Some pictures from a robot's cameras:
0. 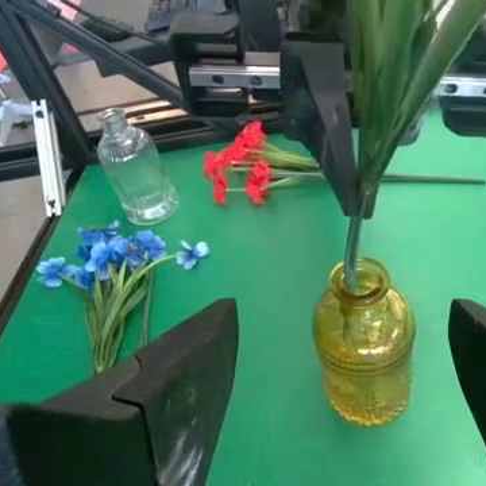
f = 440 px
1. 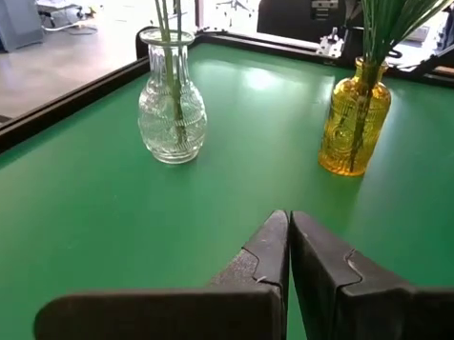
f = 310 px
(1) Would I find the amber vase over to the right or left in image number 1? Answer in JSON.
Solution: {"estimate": "right"}
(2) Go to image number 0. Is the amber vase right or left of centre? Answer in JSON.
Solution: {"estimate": "right"}
